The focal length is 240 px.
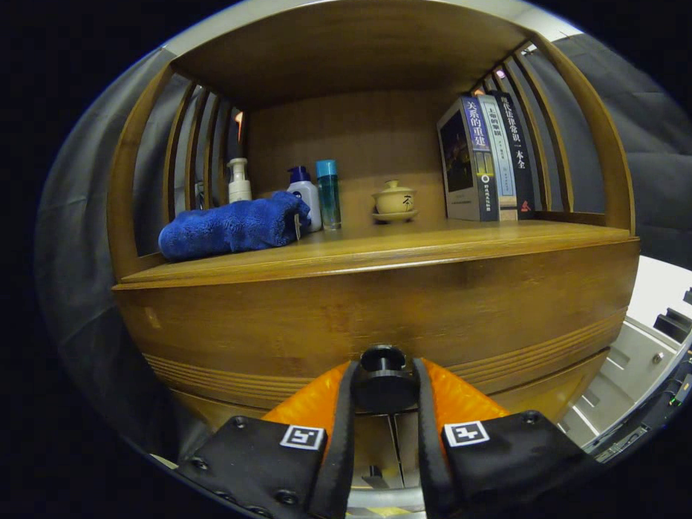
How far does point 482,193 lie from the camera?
30.5cm

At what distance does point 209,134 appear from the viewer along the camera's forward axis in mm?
336

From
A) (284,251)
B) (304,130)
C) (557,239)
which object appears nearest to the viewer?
(557,239)

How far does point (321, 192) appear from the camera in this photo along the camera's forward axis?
1.408 feet

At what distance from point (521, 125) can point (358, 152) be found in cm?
33.4

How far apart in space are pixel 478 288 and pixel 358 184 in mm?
417

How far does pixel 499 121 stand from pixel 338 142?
13.07 inches

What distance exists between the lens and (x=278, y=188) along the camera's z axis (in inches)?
20.39

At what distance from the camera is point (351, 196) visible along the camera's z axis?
1.654ft

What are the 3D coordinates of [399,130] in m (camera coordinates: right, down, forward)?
(0.103, -0.329, 0.457)

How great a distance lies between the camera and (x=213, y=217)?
23.4 cm

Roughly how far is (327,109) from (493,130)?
0.369 m

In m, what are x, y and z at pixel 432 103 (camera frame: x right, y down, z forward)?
(0.179, -0.423, 0.428)

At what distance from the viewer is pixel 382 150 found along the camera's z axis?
47.3cm

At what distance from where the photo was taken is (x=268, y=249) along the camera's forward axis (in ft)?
0.777

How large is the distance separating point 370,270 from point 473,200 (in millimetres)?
285

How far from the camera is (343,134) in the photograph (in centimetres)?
47.3

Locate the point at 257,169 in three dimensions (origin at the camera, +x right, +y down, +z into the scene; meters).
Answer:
(-0.216, -0.240, 0.511)

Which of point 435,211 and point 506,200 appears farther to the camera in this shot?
point 435,211

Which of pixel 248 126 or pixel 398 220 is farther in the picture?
pixel 248 126

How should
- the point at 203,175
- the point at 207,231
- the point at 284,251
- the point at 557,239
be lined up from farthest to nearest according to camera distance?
the point at 203,175 → the point at 207,231 → the point at 284,251 → the point at 557,239

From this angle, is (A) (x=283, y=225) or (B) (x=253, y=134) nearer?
(A) (x=283, y=225)

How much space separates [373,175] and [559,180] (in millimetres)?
362
